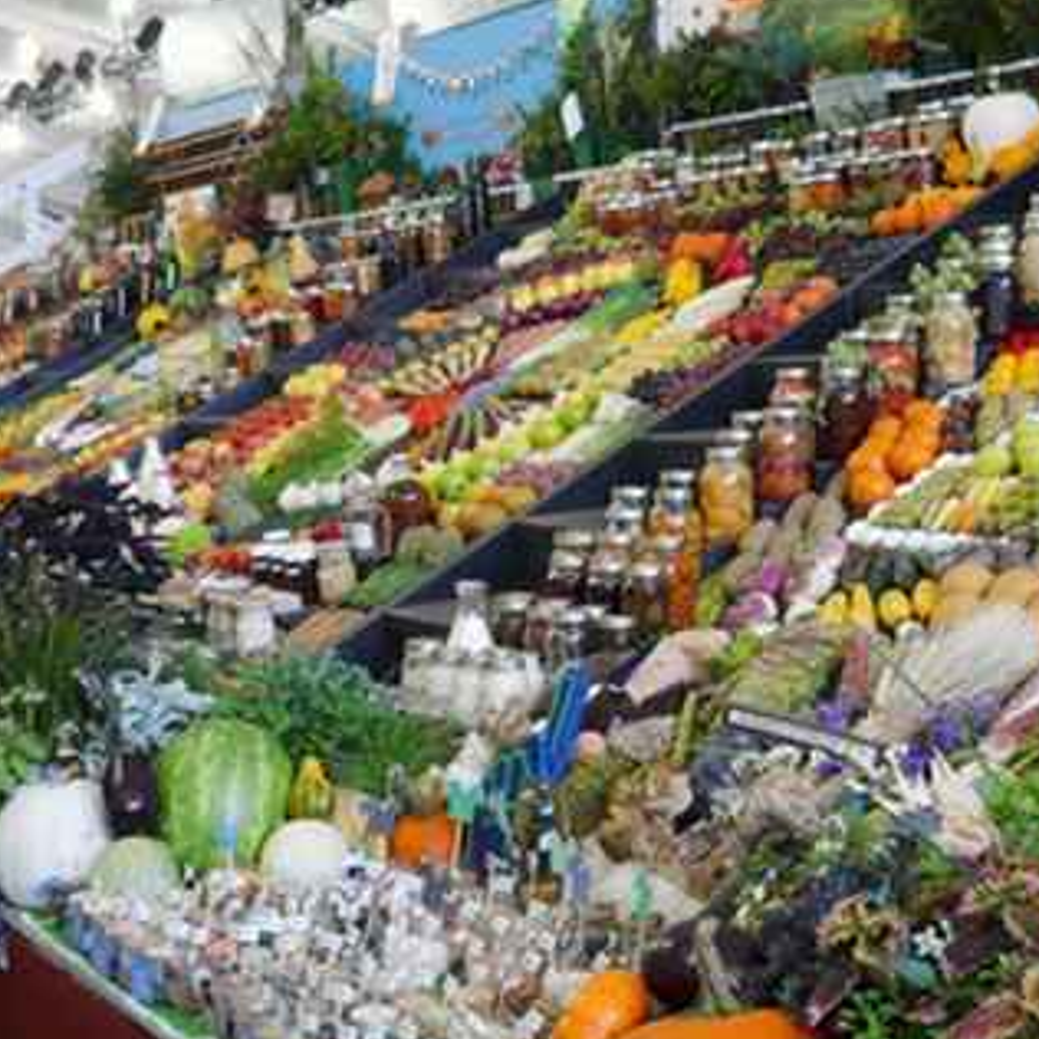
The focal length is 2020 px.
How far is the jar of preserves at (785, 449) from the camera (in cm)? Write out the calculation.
Endpoints: (788, 406), (782, 505)
Real span ≈ 25.0 cm
Span in the image = √((788 − 782)² + (505 − 406)²) = 99 px
Distance from the camera = focal length × real span ÷ span in the image = 2020 × 25.0 ÷ 99 = 510.1 cm
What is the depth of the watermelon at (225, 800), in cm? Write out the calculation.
Endpoints: (225, 715), (225, 867)
Real span ≈ 27.0 cm
Span in the image = 867 − 715 = 152 px
Distance from the camera = focal length × real span ÷ span in the image = 2020 × 27.0 ÷ 152 = 358.8 cm
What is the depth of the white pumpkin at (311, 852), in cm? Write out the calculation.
Endpoints: (260, 852), (352, 852)
Real span ≈ 15.4 cm
Span in the image = 352 − 260 = 92 px
Distance from the camera = focal length × real span ÷ span in the image = 2020 × 15.4 ÷ 92 = 338.1 cm
